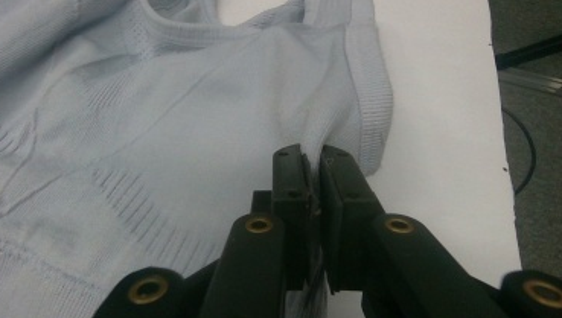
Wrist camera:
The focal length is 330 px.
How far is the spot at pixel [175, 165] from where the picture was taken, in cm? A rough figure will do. 16 cm
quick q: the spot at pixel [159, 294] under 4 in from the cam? Yes
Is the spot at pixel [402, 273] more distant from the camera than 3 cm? Yes
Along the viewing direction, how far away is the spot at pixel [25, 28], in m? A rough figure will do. 0.19 m
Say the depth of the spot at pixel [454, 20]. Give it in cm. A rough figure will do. 28 cm
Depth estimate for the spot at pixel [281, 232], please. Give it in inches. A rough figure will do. 3 in
